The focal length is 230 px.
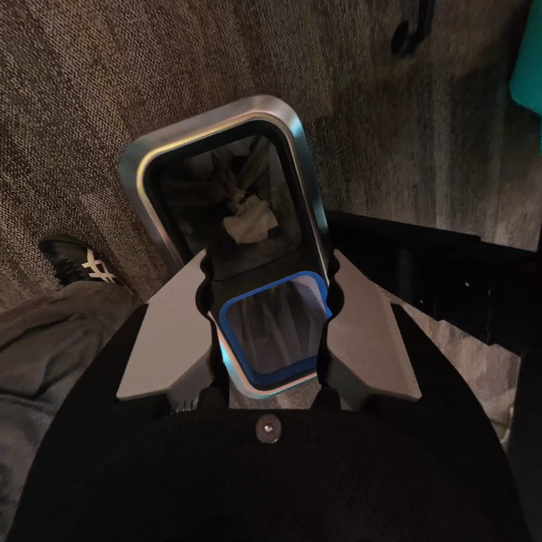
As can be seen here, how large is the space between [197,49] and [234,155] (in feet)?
1.42

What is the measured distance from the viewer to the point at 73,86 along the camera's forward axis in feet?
1.64

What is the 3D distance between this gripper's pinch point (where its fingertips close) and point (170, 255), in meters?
0.18

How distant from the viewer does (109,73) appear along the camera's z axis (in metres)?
0.51

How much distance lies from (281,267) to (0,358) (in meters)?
0.39

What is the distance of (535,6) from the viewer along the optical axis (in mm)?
535

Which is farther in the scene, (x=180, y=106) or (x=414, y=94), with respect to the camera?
(x=414, y=94)

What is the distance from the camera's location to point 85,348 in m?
0.38

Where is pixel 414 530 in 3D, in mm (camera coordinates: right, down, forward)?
(24, 43, 38)

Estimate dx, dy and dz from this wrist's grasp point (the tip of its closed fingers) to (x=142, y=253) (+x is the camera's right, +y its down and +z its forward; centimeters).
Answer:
(-36.4, -3.6, 49.1)

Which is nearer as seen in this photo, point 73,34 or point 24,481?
point 24,481

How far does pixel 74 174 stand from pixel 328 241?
635mm

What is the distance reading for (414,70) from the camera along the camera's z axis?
0.63 meters

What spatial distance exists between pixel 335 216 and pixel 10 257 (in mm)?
809

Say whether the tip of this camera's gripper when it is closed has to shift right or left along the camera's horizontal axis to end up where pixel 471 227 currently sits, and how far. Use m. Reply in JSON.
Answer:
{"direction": "right", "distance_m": 0.746}

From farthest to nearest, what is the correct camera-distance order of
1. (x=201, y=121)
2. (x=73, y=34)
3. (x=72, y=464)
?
(x=73, y=34)
(x=201, y=121)
(x=72, y=464)

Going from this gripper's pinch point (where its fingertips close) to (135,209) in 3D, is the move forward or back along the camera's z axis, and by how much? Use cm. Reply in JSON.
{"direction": "forward", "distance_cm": 10.6}

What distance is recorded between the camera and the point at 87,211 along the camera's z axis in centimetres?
58.4

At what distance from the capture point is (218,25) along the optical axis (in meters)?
0.52

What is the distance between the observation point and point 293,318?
15.28 inches

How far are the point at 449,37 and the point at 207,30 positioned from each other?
64.9cm

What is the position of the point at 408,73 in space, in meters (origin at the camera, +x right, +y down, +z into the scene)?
(0.382, -0.549, 0.632)

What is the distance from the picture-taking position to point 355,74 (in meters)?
0.61

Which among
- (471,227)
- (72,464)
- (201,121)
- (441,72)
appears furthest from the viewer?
(471,227)

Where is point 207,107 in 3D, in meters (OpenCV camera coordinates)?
(-0.156, -0.405, 0.562)

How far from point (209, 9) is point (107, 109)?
31.8cm

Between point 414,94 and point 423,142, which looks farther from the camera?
point 423,142
